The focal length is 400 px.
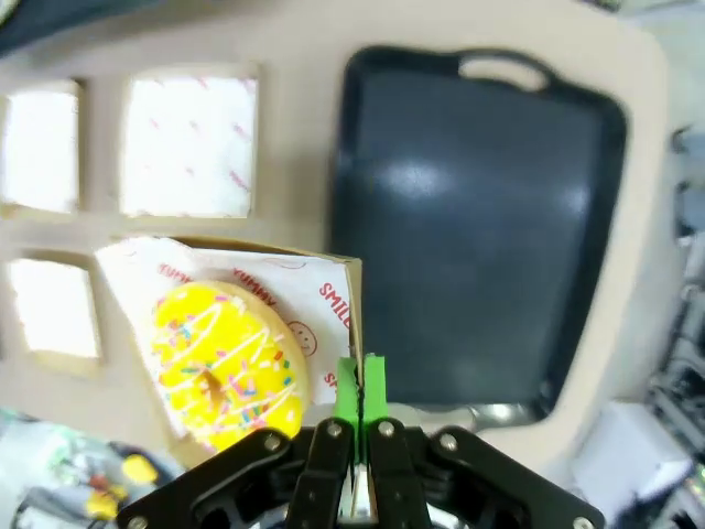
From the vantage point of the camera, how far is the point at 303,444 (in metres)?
0.101

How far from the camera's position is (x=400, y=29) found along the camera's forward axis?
1.025 feet

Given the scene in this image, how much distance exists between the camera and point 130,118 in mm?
328

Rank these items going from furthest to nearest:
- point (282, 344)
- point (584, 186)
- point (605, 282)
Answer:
point (605, 282) > point (584, 186) > point (282, 344)

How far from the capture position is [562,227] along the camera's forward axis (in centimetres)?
37.5

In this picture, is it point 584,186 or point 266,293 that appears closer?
point 266,293

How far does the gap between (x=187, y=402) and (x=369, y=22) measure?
33.1 centimetres

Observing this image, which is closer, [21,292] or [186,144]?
[186,144]

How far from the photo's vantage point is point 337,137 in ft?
1.041

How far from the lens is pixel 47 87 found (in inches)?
12.04

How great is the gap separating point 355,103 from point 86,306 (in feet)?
1.220

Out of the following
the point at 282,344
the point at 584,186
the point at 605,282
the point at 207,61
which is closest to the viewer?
the point at 282,344

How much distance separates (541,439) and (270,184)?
0.482 m

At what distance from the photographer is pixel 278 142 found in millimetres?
345

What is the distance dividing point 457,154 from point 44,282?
0.486 m

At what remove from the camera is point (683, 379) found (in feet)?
4.487

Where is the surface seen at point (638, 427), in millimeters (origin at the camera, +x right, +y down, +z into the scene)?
(1284, 693, 1383)

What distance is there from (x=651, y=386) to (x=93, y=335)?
2199 millimetres

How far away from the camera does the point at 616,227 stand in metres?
0.382

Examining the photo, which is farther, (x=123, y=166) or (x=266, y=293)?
(x=123, y=166)

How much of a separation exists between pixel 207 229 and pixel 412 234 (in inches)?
7.78

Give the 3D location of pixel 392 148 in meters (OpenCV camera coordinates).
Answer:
(0.035, -0.112, 0.345)

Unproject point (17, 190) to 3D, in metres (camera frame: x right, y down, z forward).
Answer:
(-0.393, -0.097, 0.341)
